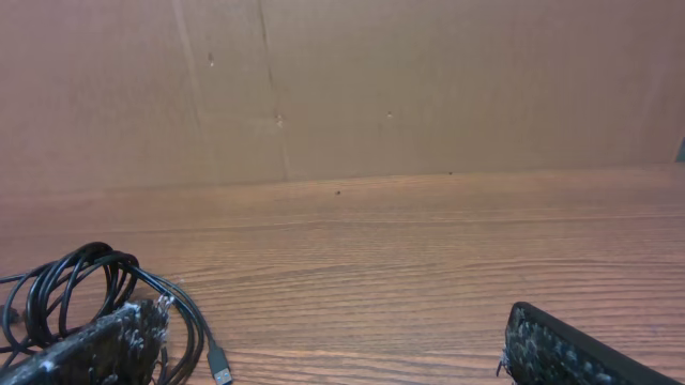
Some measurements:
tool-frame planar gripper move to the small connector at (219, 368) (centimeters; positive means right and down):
(-10, 19)
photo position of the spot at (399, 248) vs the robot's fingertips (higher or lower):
higher
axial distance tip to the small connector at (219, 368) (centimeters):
13
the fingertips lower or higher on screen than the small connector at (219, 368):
higher
